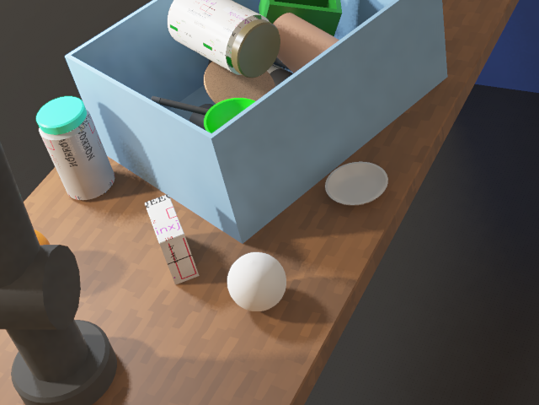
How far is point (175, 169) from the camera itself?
3.821ft

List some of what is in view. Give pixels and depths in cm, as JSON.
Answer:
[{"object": "box", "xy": [172, 239], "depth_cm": 107.1}]

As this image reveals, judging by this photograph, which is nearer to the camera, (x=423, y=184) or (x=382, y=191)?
(x=382, y=191)

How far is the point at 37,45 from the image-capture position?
3.46 metres

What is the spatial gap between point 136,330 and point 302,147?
30.0cm

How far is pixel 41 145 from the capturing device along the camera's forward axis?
9.839 ft

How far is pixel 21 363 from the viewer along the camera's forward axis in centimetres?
102.7

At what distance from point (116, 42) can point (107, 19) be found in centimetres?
232.6

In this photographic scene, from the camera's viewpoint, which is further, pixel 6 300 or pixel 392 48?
pixel 392 48

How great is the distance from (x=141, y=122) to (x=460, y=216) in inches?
56.48

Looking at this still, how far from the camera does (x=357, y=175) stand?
3.910 ft

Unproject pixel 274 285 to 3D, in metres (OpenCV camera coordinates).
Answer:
(0.005, 0.091, 1.024)

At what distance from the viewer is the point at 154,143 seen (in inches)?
45.87

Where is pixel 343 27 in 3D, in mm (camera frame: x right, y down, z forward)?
(112, -266, 1415)

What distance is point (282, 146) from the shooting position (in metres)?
1.12

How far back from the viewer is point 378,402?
206.1 cm

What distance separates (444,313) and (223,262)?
3.903 ft
